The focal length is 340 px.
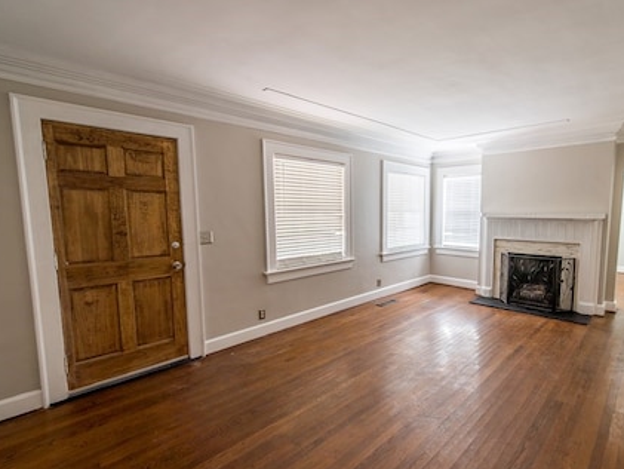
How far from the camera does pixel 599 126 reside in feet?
12.2

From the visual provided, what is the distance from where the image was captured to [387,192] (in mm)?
5294

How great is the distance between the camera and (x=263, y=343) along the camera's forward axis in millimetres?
3819

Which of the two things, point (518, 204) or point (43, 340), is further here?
point (518, 204)

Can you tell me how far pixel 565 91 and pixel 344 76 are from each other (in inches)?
79.3

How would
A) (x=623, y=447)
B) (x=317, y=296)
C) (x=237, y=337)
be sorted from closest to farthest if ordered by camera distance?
1. (x=623, y=447)
2. (x=237, y=337)
3. (x=317, y=296)

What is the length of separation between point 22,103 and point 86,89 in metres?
0.40

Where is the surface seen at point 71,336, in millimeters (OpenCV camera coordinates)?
(-1798, 798, 2992)

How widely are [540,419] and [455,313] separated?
7.82 ft

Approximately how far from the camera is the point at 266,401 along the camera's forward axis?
2673 mm

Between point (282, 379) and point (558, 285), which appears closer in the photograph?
point (282, 379)

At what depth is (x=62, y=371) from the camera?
2950mm

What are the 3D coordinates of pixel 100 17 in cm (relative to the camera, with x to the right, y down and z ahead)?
(-114, -121, 218)

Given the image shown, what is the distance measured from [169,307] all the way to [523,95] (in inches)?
153

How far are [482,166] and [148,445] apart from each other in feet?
17.4

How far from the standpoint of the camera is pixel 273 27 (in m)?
2.13

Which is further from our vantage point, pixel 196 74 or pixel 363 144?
pixel 363 144

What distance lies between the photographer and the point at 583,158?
399cm

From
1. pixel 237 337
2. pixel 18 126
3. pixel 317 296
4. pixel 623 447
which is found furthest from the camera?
pixel 317 296

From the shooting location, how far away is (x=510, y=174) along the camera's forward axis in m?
4.73

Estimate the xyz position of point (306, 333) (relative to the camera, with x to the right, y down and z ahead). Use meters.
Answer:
(-0.02, 1.17, 4.04)

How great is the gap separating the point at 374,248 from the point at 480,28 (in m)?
3.59

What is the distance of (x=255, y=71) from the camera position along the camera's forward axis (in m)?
2.82
